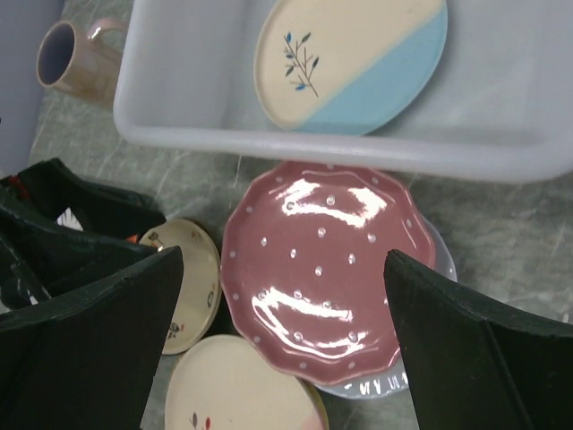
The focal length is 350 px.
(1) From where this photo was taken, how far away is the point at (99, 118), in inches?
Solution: 22.7
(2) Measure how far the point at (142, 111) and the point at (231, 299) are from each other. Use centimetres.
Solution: 21.0
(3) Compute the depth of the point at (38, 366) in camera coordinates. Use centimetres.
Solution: 6.8
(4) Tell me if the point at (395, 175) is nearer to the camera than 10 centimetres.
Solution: no
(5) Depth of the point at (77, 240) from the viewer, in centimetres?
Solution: 25.9
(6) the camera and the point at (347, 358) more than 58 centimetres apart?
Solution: no
